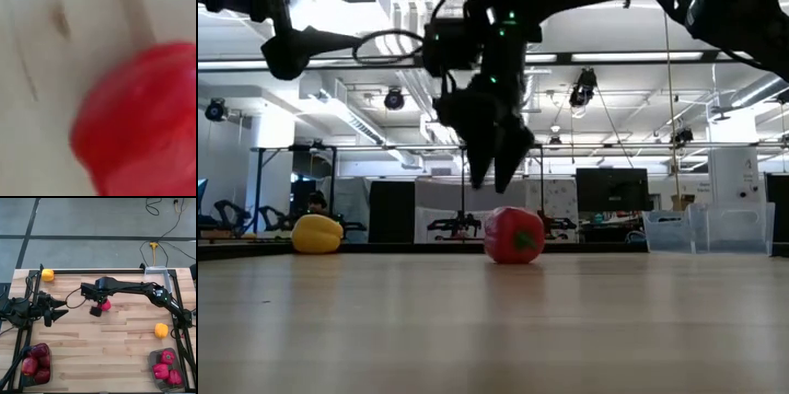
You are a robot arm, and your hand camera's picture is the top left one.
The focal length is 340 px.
Quick one: depth of the pepper located at 164,132? Report lengths in inches. Tell me briefly.
Answer: The range from the camera to the pepper located at 164,132 is 6.2 inches.
Quick one: depth of the point at 5,188? Report lengths in inches. Tell me briefly.
Answer: The range from the camera to the point at 5,188 is 8.5 inches.
Quick one: depth of the point at 74,29? Report lengths in inches. Tell me briefly.
Answer: The range from the camera to the point at 74,29 is 7.6 inches.
Quick one: depth of the point at 69,163? Report lengths in inches. Tell me briefly.
Answer: The range from the camera to the point at 69,163 is 8.4 inches.
Quick one: depth of the point at 29,180? Report lengths in inches. Tell me briefly.
Answer: The range from the camera to the point at 29,180 is 8.4 inches.
Quick one: depth of the point at 9,31? Report lengths in inches. Tell me briefly.
Answer: The range from the camera to the point at 9,31 is 7.5 inches.
Give me the range from the camera to the point at 149,41. Report lengths in inches. Tell me briefly.
Answer: From the viewpoint of this photo, the point at 149,41 is 7.7 inches away.
